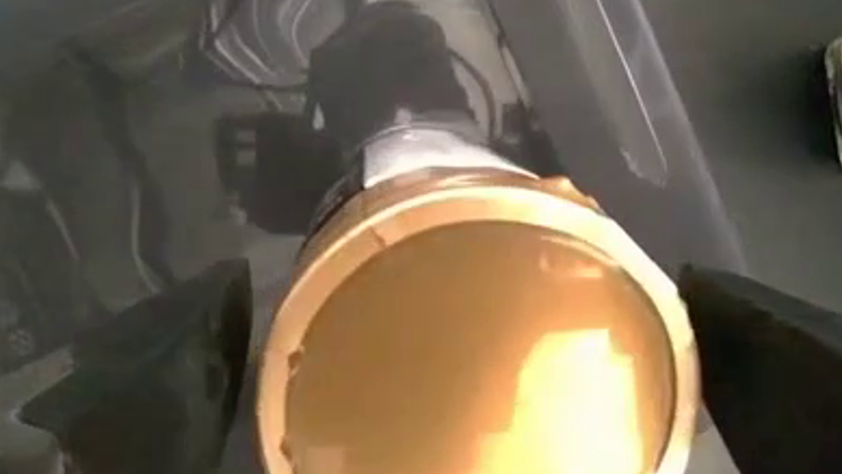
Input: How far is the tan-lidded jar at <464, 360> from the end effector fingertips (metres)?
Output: 0.027 m
